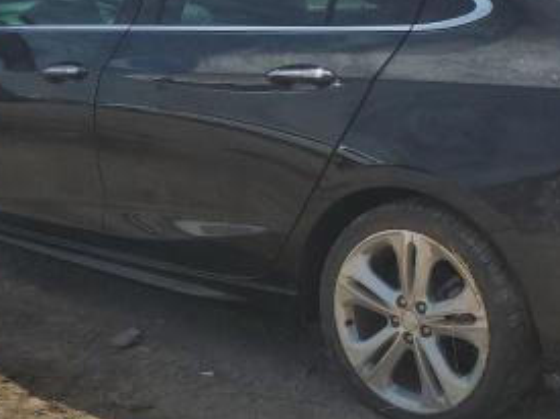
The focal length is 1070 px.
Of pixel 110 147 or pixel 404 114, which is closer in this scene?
pixel 404 114

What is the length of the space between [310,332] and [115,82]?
1.16 meters

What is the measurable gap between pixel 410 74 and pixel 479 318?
72 centimetres

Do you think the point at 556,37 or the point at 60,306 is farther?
the point at 60,306

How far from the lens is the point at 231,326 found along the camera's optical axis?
4.12 meters

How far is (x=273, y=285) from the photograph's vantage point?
11.4 feet

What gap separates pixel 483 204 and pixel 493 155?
135 mm

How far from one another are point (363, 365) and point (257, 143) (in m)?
0.76

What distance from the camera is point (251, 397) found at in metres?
3.56

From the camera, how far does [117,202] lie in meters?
3.83

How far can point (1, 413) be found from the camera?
350 cm

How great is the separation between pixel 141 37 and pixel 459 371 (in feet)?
5.16

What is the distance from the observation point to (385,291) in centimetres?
321

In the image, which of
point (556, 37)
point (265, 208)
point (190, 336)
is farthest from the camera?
point (190, 336)

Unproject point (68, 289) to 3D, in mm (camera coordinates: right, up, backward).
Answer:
(-863, -326, -4502)

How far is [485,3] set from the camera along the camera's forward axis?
3019 mm

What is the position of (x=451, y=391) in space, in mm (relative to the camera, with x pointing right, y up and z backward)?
(501, -532, -3140)

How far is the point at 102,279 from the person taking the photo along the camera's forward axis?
15.1 ft

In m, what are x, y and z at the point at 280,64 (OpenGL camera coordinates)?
(0.00, 0.45, -3.32)

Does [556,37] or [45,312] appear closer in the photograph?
[556,37]

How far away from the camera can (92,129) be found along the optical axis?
3.83 meters

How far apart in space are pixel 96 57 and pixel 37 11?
1.67 ft

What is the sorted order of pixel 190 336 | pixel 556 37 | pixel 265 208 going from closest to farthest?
1. pixel 556 37
2. pixel 265 208
3. pixel 190 336
